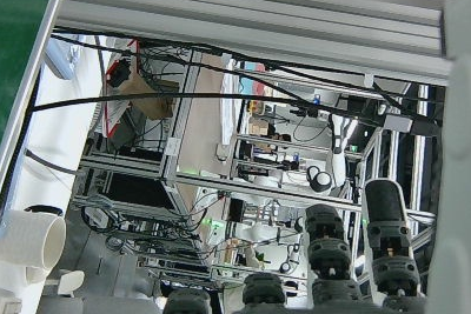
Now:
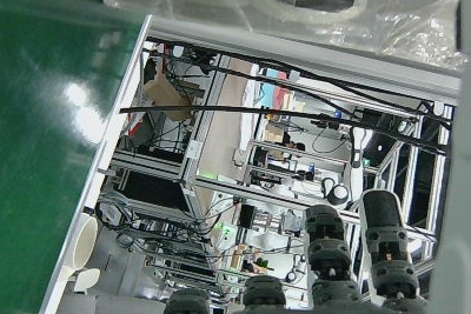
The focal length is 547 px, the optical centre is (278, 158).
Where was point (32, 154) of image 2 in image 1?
out of view
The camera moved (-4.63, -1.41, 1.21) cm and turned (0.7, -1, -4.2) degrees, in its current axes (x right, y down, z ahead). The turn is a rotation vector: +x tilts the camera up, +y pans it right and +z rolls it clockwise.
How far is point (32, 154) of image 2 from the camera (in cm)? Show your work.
In image 1: out of view, so can't triangulate
Depth by eye ≈ 21.4 cm
